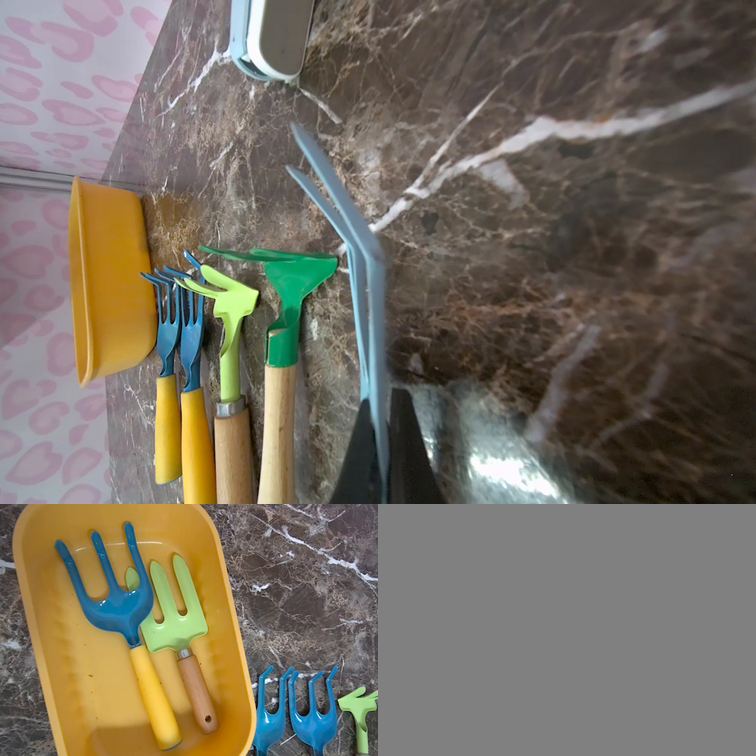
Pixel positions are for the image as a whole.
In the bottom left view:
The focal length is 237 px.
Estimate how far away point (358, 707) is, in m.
0.344
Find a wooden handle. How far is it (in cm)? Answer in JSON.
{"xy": [175, 624], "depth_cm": 25.7}
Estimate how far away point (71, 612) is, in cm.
23.1
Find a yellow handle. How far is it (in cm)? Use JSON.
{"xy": [156, 698], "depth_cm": 23.5}
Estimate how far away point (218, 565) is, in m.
0.222
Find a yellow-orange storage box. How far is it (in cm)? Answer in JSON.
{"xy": [80, 686], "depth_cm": 22.8}
